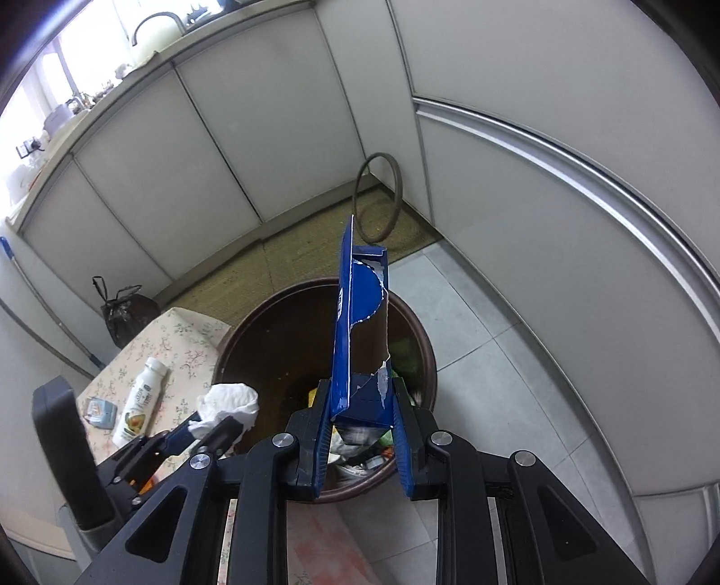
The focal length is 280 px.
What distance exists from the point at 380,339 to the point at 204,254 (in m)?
0.943

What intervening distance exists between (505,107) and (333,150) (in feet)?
2.156

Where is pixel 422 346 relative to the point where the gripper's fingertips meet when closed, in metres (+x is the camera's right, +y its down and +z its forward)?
(0.057, -0.008, 0.130)

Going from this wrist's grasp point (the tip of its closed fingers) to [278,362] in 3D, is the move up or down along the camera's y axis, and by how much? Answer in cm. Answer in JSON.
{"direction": "down", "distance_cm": 3.3}

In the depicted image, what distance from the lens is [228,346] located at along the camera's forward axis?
325 mm

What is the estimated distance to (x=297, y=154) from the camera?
2.388 ft

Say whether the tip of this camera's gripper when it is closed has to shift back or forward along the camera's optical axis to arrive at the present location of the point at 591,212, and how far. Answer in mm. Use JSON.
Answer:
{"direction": "forward", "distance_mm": 70}

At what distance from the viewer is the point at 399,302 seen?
0.956 ft

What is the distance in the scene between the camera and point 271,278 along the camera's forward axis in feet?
2.659

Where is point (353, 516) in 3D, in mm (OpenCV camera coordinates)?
(-17, 365, 412)

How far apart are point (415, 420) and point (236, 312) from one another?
790 millimetres

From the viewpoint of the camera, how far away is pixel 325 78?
1.865 feet

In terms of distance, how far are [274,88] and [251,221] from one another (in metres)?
0.442

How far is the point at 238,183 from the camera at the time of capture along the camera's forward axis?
0.718 m

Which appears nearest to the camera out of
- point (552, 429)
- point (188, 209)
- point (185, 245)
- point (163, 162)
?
point (552, 429)

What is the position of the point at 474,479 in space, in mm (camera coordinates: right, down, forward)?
(29, 41, 57)

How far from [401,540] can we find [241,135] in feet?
3.361

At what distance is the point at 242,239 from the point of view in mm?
868

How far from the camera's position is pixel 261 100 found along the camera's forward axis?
21.79 inches

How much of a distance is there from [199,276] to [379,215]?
678mm

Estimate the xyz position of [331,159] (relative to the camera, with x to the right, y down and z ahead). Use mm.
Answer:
(-98, -501, 783)

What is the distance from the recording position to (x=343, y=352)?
10.8 centimetres

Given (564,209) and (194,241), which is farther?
(194,241)

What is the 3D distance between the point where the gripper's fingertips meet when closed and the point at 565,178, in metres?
0.296

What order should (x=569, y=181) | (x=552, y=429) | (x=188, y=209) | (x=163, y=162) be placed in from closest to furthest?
(x=569, y=181)
(x=552, y=429)
(x=163, y=162)
(x=188, y=209)

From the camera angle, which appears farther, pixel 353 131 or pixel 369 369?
pixel 353 131

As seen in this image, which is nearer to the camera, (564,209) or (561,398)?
(564,209)
